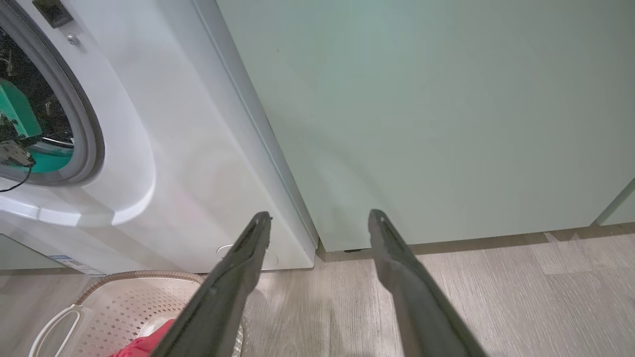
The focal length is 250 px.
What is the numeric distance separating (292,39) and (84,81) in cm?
21.4

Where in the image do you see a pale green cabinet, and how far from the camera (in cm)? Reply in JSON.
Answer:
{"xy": [421, 99], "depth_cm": 20.9}

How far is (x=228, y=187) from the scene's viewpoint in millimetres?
301

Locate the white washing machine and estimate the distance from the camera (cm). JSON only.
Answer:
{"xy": [198, 149], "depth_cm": 25.5}

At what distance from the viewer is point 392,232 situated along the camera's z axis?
0.280ft

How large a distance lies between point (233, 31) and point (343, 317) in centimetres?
45.0

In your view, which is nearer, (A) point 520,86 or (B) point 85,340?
(A) point 520,86

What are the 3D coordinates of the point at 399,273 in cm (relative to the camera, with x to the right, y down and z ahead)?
(2.4, 2.7, 7.1)

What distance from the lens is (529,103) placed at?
0.207 m

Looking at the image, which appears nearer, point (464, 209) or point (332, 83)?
point (332, 83)

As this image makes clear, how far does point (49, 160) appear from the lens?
31.9 centimetres

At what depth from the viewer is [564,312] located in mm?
358

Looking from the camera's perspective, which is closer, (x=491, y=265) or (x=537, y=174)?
(x=537, y=174)

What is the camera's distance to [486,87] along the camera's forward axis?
0.198 m

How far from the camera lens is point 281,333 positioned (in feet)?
1.432

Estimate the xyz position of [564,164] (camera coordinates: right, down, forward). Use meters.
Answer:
(0.278, -0.020, 0.259)

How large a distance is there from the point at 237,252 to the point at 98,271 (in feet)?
2.393

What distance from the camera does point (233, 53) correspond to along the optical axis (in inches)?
7.52

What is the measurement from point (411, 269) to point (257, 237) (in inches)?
2.01

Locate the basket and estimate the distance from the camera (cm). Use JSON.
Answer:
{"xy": [123, 302], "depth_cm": 45.6}
